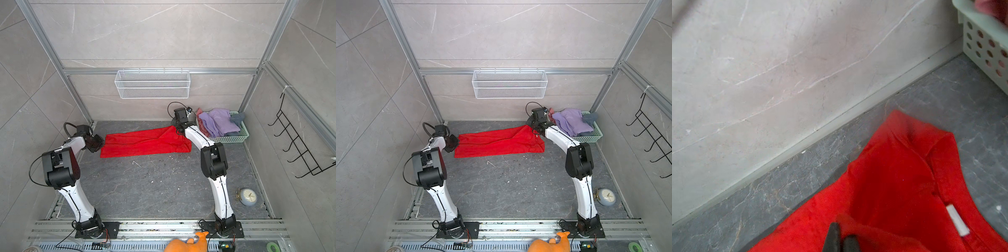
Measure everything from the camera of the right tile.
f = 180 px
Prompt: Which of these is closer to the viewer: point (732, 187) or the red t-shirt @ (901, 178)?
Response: The red t-shirt @ (901, 178).

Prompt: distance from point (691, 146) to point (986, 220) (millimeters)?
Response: 393 mm.

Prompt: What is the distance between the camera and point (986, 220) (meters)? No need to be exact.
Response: 0.16 m.

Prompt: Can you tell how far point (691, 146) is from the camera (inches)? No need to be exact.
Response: 11 in.

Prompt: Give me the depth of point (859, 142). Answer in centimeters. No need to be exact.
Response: 26 cm.

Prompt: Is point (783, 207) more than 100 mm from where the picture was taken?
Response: Yep.

